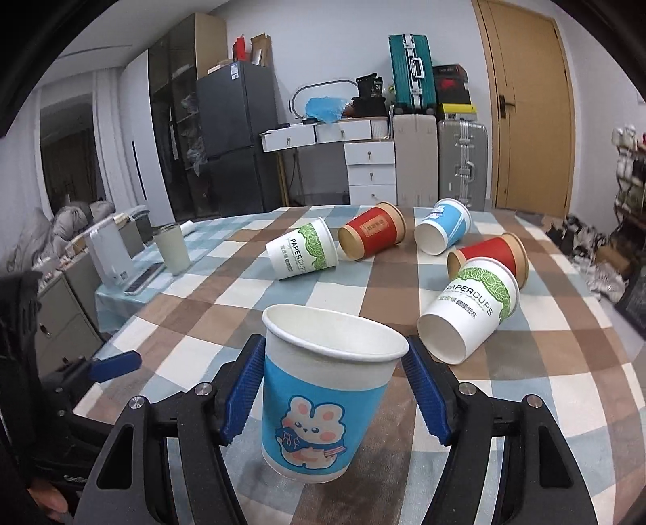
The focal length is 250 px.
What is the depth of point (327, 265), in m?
0.373
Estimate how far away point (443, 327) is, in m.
0.194
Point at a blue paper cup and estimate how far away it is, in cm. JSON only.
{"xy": [323, 400], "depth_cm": 8.9}
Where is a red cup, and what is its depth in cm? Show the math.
Position in the image: (374, 235)
Edge pixels: (342, 251), (402, 215)
Span in pixels = √((402 − 342)² + (251 − 215)²) = 70 px
Actual span ≈ 11.8 cm
Depth = focal length × actual span ÷ span in pixels = 250 × 11.8 ÷ 70 = 42.1 cm
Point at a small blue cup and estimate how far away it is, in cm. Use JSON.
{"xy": [443, 232], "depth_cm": 36.3}
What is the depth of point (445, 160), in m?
1.804
